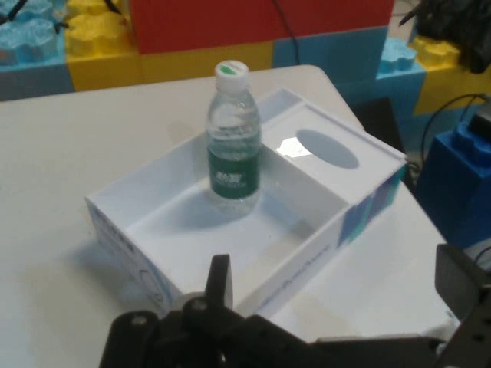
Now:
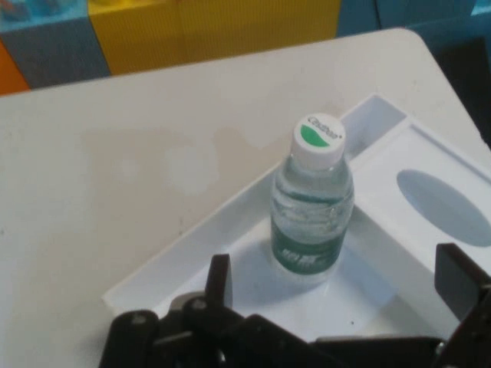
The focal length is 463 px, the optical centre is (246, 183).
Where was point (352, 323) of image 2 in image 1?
[270, 237]
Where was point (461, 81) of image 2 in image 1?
[375, 130]
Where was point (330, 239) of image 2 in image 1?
[248, 157]
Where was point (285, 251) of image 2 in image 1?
[218, 174]
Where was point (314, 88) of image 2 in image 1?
hidden
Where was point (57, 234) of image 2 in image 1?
[42, 190]
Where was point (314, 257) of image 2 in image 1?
[238, 177]
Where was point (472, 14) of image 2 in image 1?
[377, 78]
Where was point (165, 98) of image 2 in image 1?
[130, 105]
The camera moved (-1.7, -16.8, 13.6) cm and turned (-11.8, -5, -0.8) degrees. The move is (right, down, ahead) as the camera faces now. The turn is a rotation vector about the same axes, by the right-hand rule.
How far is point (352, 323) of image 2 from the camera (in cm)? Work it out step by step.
In image 1: (270, 237)
Lens distortion: small
Without the rotation = (270, 237) rotated by (11.8, 5, 0.8) degrees = (311, 142)
Shift in y = 142 − 323 = -181 px
Pixels from centre = 142 − 183 = -41 px
Depth = (focal length × move down − pixels from centre × move ahead) ÷ shift = (463 × (-16.8) − (-41) × 13.6) ÷ (-181) = (-7778.4 − (-557.6)) ÷ (-181) = -7220.8 ÷ (-181) = 39.9 cm
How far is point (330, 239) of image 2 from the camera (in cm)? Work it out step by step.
In image 1: (248, 157)
Lens distortion: small
Without the rotation = (248, 157) rotated by (11.8, 5, 0.8) degrees = (290, 59)
Shift in y = 59 − 239 = -180 px
Pixels from centre = 59 − 183 = -124 px
Depth = (focal length × move down − pixels from centre × move ahead) ÷ shift = (463 × (-16.8) − (-124) × 13.6) ÷ (-180) = (-7778.4 − (-1686.4)) ÷ (-180) = -6092 ÷ (-180) = 33.8 cm
